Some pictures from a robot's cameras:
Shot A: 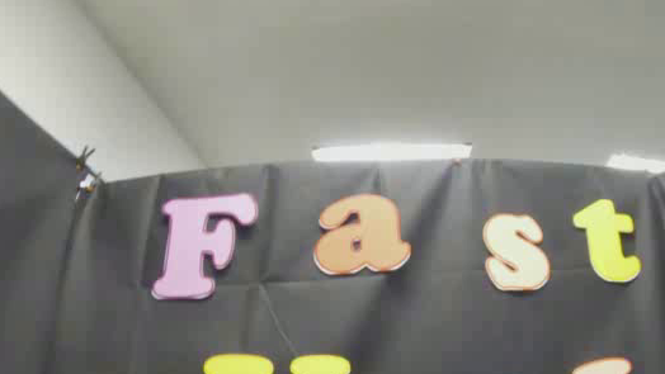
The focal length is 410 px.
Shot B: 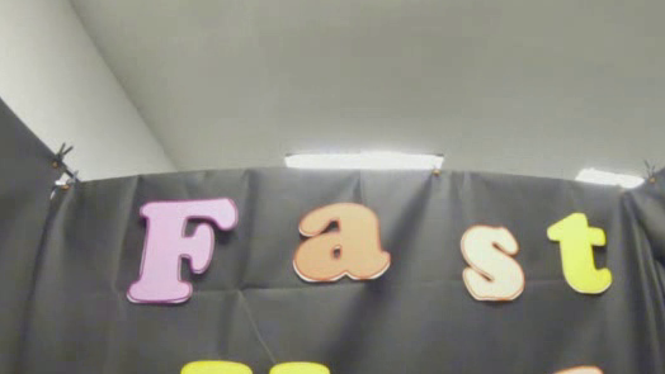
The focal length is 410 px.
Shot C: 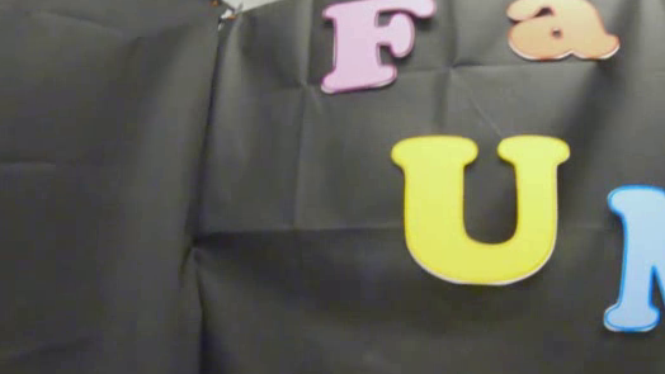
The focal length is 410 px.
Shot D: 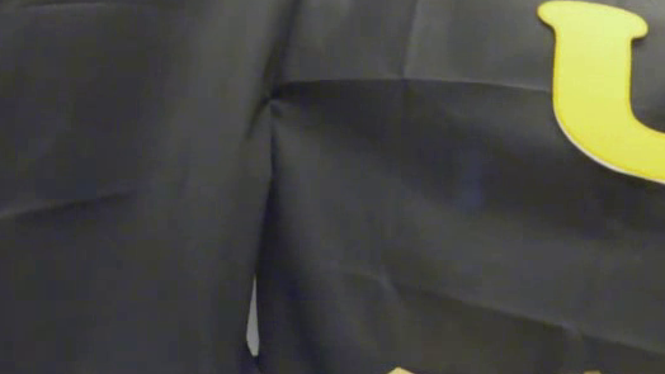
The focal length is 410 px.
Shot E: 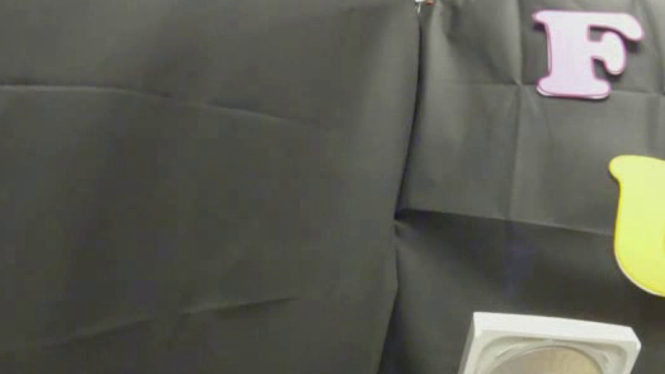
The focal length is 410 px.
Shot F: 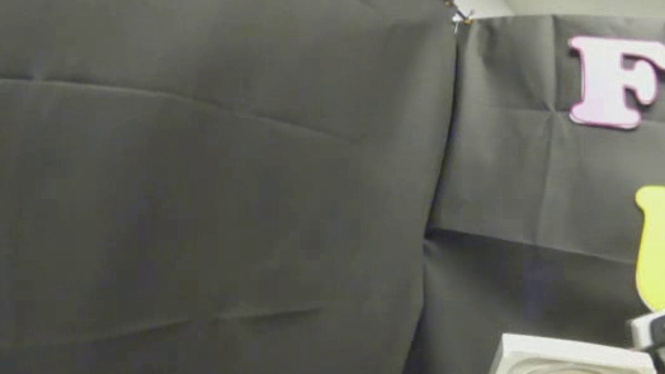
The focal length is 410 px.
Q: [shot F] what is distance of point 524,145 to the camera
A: 102.9 cm.
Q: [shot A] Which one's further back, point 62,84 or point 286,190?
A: Point 62,84.
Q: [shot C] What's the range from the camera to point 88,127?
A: 81.8 cm.
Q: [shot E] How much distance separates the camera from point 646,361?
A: 60.3 cm.
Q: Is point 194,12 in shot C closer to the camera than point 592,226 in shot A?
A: No.
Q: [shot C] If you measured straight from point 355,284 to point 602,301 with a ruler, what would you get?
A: 51.2 cm.
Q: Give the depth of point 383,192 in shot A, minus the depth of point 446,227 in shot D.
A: 19.4 cm.
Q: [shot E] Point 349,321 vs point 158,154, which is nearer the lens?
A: Point 158,154.
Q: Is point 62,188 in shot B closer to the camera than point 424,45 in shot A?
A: Yes.
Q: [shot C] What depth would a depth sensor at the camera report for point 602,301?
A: 61.3 cm.
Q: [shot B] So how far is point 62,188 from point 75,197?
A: 7.7 cm.
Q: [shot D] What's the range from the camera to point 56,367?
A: 52.1 cm.
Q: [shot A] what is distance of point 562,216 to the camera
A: 79.5 cm.
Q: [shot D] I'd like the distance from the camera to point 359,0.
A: 78.9 cm.
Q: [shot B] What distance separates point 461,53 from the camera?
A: 243.6 cm.
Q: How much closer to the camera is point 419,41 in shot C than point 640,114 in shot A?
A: 141.6 cm.
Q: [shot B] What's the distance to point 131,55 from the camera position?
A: 248.9 cm.
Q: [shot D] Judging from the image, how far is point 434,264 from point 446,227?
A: 7.4 cm.
